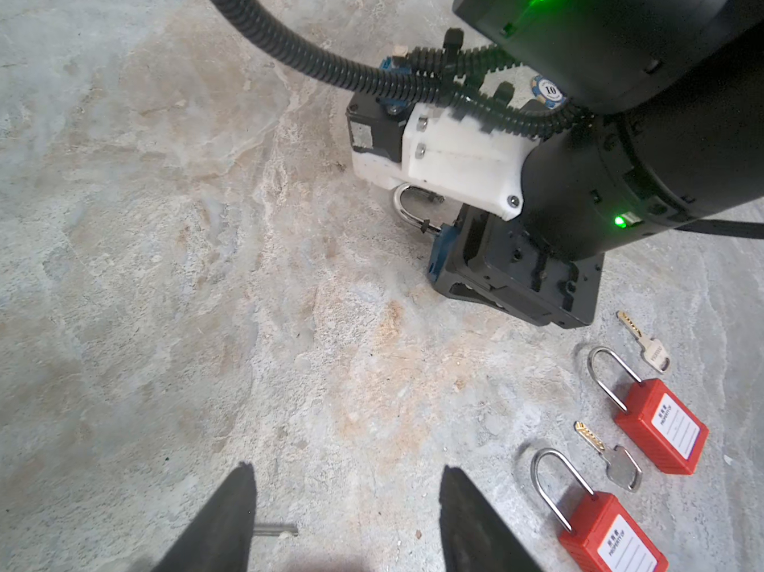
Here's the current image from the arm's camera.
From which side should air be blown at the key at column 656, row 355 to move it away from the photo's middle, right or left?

left

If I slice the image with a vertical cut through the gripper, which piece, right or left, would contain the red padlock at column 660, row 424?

right

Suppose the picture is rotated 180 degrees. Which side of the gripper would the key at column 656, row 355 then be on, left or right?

left

